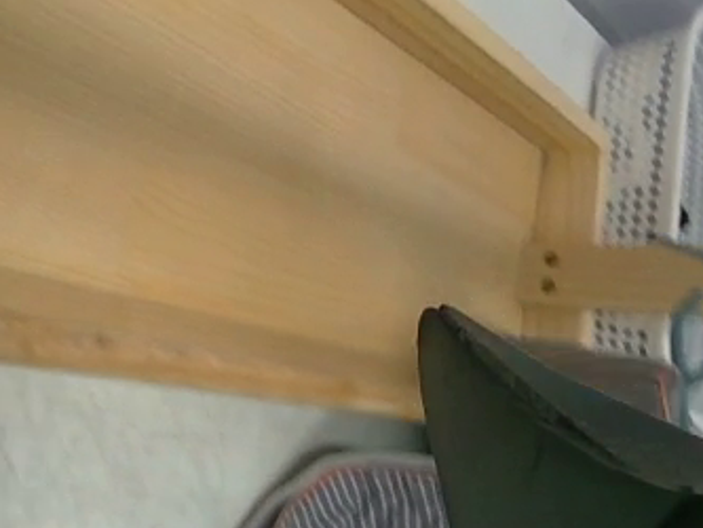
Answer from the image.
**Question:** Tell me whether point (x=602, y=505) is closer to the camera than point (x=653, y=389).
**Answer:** yep

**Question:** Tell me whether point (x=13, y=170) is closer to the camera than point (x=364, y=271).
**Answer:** yep

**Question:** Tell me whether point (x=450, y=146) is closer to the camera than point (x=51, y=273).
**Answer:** nope

